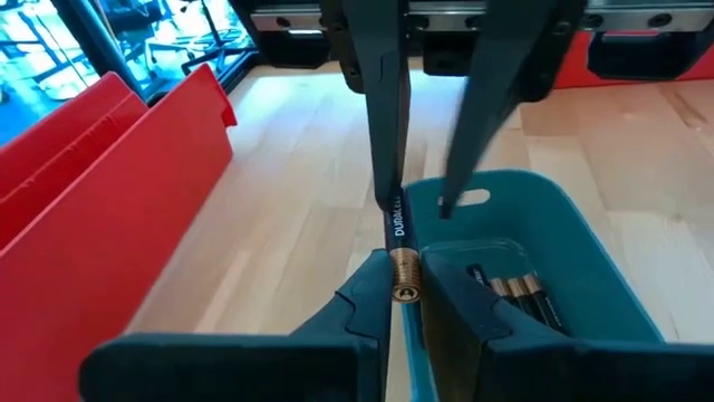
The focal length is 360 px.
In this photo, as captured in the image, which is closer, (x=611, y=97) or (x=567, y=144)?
(x=567, y=144)

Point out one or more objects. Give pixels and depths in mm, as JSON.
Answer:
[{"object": "single battery", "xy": [398, 228], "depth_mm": 107}]

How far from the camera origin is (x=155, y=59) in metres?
3.134

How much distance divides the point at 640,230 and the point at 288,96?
40.6 cm

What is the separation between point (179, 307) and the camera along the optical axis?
25.8cm

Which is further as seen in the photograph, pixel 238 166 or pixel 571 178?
pixel 238 166

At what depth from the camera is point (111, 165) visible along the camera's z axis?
23.1 centimetres

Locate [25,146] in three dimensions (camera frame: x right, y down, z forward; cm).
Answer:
(-25.1, -4.3, 26.8)

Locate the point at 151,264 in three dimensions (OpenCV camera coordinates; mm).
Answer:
(-160, 46, 274)

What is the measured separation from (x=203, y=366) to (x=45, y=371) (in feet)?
0.805

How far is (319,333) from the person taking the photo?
0.197 ft

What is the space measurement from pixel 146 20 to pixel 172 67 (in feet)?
1.299

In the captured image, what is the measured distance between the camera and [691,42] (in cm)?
12.8

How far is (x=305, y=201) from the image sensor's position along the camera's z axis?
32.4 centimetres

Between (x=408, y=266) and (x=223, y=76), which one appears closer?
(x=408, y=266)

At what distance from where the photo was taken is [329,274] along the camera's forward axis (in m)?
0.263

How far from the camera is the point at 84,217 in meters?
0.215

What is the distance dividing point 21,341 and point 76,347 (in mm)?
36
